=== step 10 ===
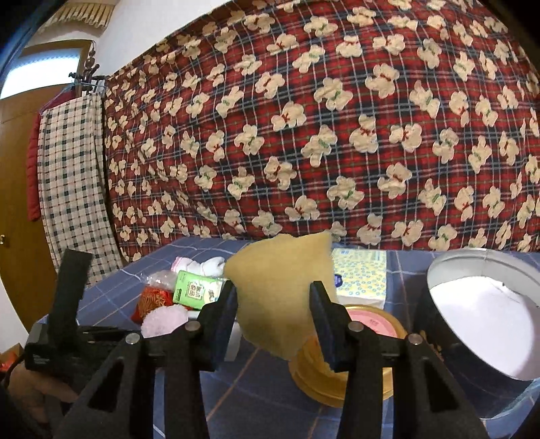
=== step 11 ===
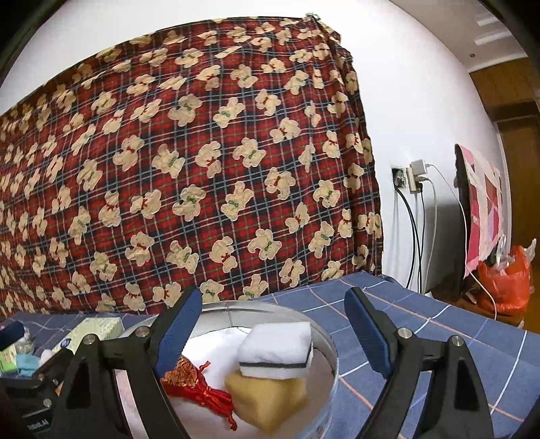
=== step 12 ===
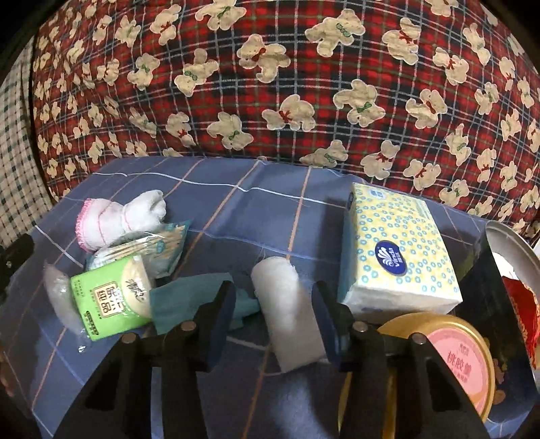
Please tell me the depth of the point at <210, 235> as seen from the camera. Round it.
~8 inches

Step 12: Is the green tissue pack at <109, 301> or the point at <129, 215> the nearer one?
The green tissue pack at <109, 301>

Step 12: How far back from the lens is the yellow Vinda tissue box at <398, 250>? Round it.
~5 inches

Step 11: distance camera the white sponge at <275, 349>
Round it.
~5 inches

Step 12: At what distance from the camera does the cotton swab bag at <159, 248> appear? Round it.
~6 inches

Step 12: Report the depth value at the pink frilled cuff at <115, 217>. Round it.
~6 inches

